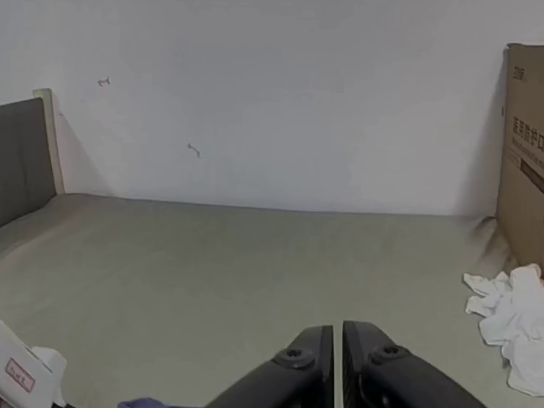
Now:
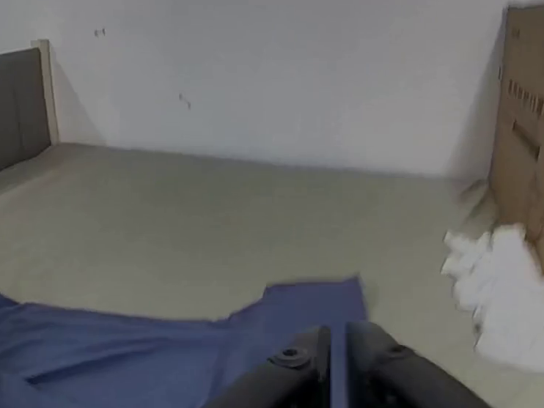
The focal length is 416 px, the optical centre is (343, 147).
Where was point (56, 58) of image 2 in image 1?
[58, 107]
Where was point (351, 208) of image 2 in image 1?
[369, 252]
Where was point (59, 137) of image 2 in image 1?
[64, 188]
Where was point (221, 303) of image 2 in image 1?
[257, 357]
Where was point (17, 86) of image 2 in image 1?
[22, 136]
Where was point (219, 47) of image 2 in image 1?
[227, 96]
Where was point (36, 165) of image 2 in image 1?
[45, 217]
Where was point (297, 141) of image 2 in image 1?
[307, 186]
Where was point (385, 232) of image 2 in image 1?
[405, 275]
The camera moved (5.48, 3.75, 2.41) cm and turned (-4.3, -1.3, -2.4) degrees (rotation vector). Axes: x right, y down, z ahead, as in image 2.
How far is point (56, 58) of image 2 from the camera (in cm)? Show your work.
Match in image 1: (58, 107)
Lens distortion: too large to triangulate
Depth by eye ≈ 126.5 cm
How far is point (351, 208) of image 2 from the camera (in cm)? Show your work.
Match in image 1: (369, 252)
Lens distortion: small
With the camera's turn undone = (369, 252) rotated by (4.3, 1.3, 2.4) degrees = (374, 221)
Parallax in x = 374 - 351 = 23 px
Pixels from centre = 374 - 343 = 31 px
Depth = (focal length · move right - pixels from centre · move ahead) / parallax = (416 · 5.48 - 31 · 2.41) / 23 = (2279.68 - 74.71) / 23 = 2204.97 / 23 = 95.9 cm
